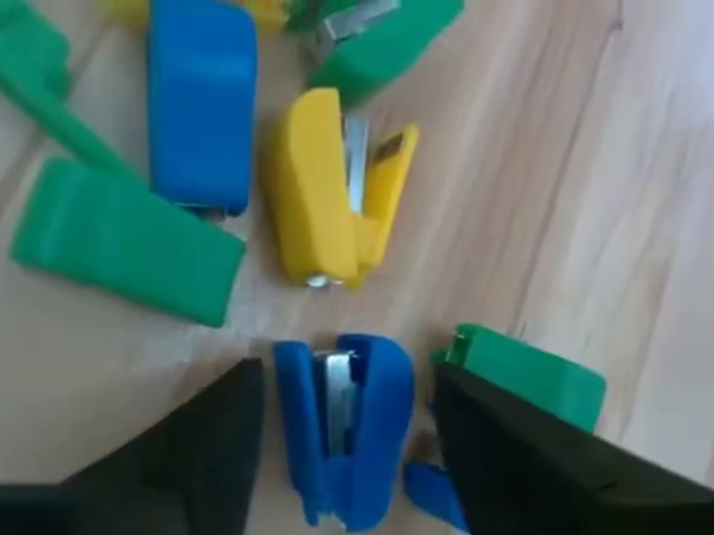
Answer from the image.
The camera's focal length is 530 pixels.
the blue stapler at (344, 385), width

2.5 centimetres.

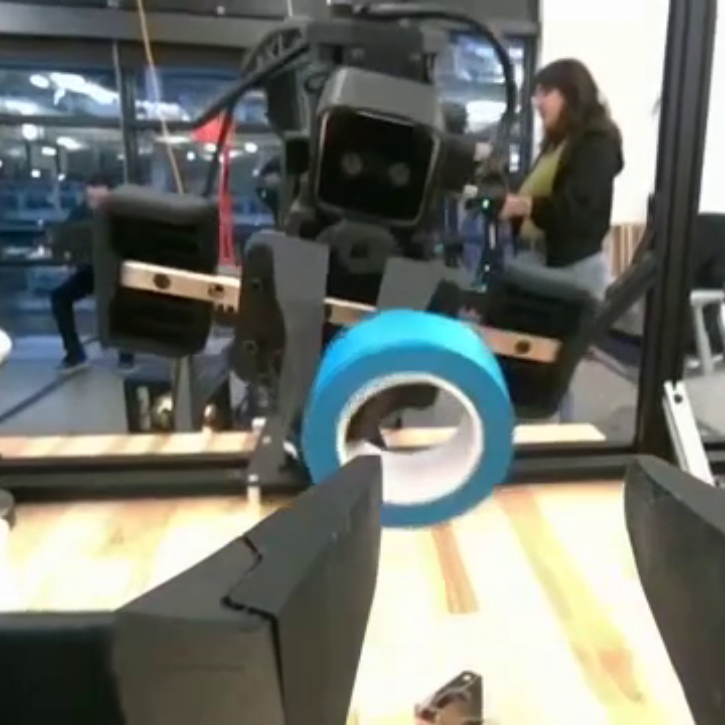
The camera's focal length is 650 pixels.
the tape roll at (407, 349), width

5.8 centimetres.

